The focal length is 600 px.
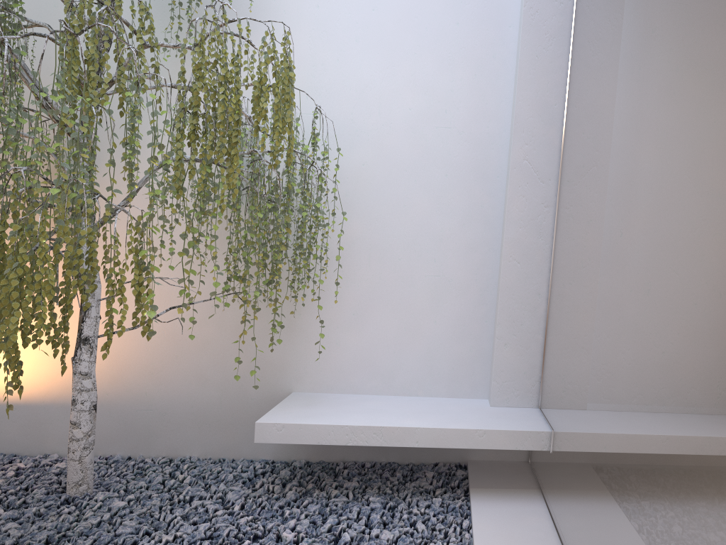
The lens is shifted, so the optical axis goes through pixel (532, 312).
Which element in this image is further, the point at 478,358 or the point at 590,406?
the point at 478,358

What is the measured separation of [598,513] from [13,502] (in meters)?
2.72

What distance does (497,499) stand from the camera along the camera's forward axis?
3.11m

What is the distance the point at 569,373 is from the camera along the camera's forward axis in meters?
2.75

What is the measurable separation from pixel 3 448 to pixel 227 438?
119 centimetres

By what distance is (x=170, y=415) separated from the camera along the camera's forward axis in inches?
136

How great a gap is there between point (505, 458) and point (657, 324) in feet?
7.64

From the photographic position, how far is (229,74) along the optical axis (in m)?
2.24

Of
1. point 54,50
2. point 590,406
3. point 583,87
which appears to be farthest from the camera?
point 54,50

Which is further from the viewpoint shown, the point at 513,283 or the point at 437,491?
the point at 513,283

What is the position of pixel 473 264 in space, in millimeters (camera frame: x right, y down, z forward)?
(-351, -294, 3617)

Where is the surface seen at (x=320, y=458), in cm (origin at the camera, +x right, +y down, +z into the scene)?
(-125, 87, 359)

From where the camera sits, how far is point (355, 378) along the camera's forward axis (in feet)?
11.7

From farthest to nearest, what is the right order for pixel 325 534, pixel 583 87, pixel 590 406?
pixel 583 87
pixel 325 534
pixel 590 406

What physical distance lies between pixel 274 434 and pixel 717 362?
2341 mm

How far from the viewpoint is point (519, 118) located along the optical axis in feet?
11.1

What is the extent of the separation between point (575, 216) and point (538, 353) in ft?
3.12

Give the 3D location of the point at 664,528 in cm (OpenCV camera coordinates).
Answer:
(34, 53, 148)

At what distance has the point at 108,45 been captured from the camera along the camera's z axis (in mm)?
2103

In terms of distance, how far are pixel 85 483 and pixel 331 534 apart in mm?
1296

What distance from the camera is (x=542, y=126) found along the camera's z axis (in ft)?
11.2

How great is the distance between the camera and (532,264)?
3475 mm

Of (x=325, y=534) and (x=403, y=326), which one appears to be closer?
(x=325, y=534)
